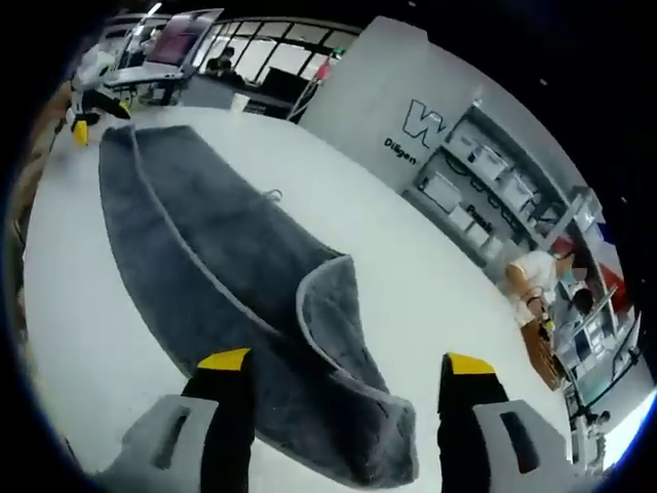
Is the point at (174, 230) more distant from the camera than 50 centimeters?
no
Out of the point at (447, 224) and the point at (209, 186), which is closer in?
the point at (209, 186)
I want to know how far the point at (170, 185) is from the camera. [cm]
23 centimeters
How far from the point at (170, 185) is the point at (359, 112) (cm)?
274 centimeters
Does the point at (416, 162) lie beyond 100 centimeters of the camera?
yes
